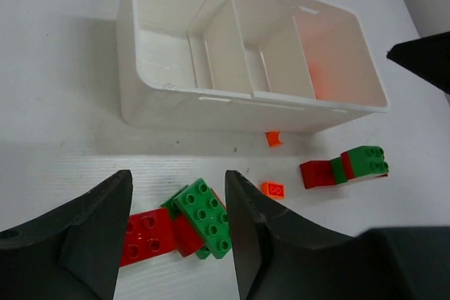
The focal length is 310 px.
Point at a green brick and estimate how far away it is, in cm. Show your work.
Position in the image: (336, 164)
Edge pixels: (334, 158), (342, 182)
Apparent size = sqrt((342 - 334)**2 + (182 - 158)**2) = 25 px
True size ~ 3.0 cm
Distance from the camera = focal length * true size / apparent size = 310 * 3.0 / 25 = 37.2 cm
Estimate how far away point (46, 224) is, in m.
0.082
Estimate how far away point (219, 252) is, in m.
0.260
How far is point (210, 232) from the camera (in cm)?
25.7
